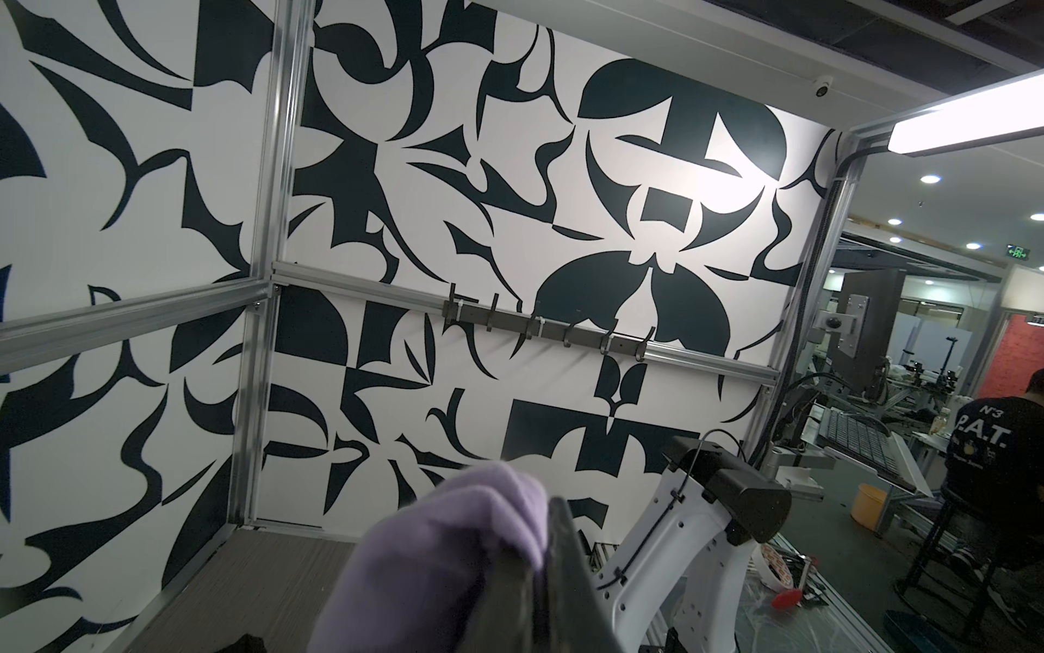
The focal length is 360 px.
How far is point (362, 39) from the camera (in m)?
0.61
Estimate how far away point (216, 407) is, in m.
0.61
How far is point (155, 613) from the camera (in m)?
0.52
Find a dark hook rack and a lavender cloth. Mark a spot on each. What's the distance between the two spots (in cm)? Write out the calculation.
Dark hook rack: at (462, 311), depth ~ 67.4 cm
Lavender cloth: at (495, 518), depth ~ 7.4 cm
Offset across the image ~ 13.0 cm
Depth offset = 67.4 - 7.4 = 60.0 cm
Total distance = sqrt(offset across the image**2 + depth offset**2) = sqrt(13.0**2 + 60.0**2) = 61.4 cm
